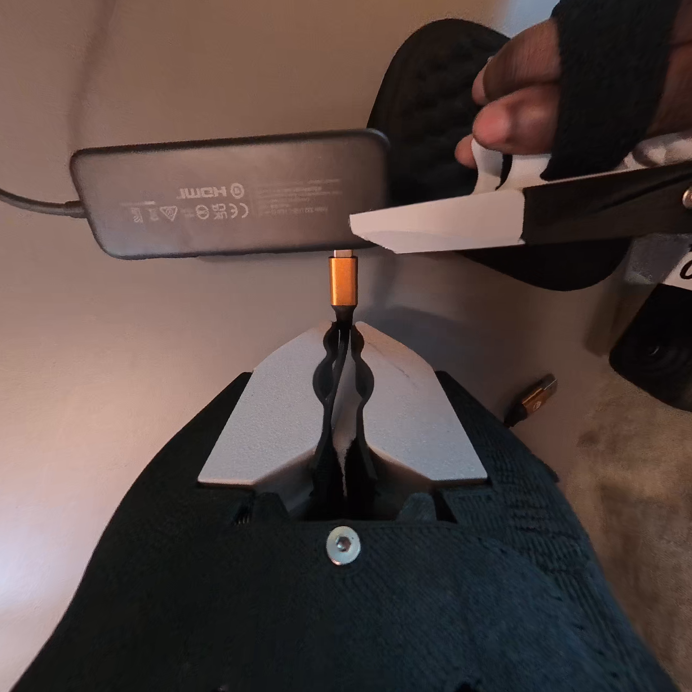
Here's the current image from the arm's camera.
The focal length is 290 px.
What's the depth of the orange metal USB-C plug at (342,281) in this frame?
12 centimetres
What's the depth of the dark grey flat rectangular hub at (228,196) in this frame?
11 centimetres
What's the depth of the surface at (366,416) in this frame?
8 centimetres
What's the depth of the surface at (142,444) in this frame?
16 centimetres
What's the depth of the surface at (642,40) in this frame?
7 centimetres
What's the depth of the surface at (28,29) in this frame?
15 centimetres
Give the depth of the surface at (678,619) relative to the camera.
15 centimetres
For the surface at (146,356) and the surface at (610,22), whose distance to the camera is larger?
the surface at (146,356)
